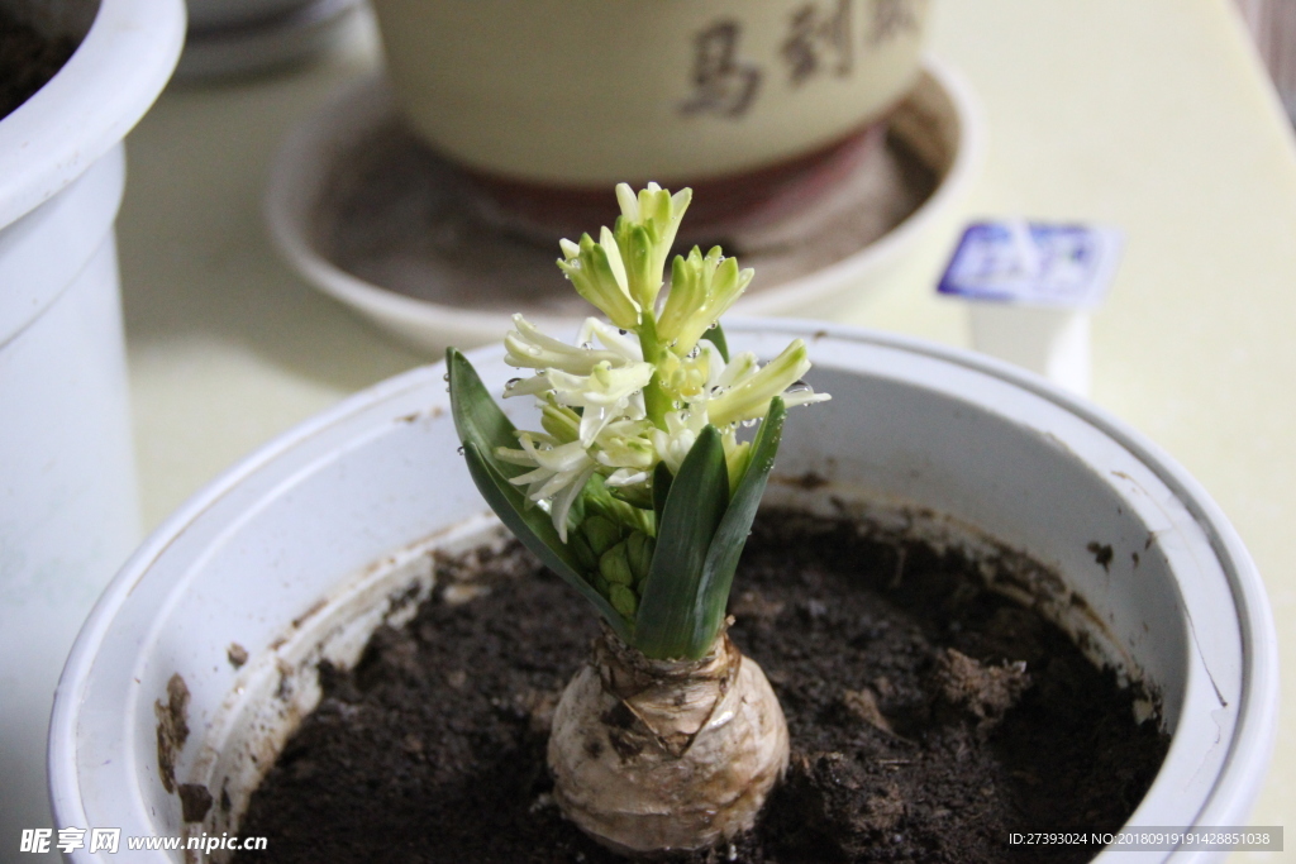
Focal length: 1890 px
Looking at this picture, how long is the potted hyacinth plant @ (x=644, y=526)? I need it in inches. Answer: In real life, the potted hyacinth plant @ (x=644, y=526) is about 5.8in long.
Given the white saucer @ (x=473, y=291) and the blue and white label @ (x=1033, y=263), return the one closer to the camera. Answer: Of the white saucer @ (x=473, y=291) and the blue and white label @ (x=1033, y=263), the one in front from the camera's view is the blue and white label.
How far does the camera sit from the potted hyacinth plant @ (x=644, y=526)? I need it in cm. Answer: The potted hyacinth plant @ (x=644, y=526) has a depth from the camera of 42.6cm.
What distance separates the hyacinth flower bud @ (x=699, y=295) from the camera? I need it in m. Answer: In camera coordinates, the hyacinth flower bud @ (x=699, y=295) has a depth of 0.392m.
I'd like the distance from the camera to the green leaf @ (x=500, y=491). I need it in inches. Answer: From the lens, the green leaf @ (x=500, y=491) is about 16.2in away.
